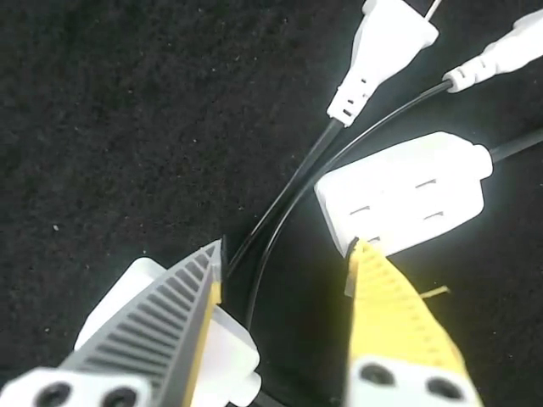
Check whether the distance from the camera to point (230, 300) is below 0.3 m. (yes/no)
Yes.

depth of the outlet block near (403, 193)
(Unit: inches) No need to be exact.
5

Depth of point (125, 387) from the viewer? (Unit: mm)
72

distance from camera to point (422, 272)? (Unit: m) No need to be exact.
0.14

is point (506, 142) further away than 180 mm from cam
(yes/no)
No.

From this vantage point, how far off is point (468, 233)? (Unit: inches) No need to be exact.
5

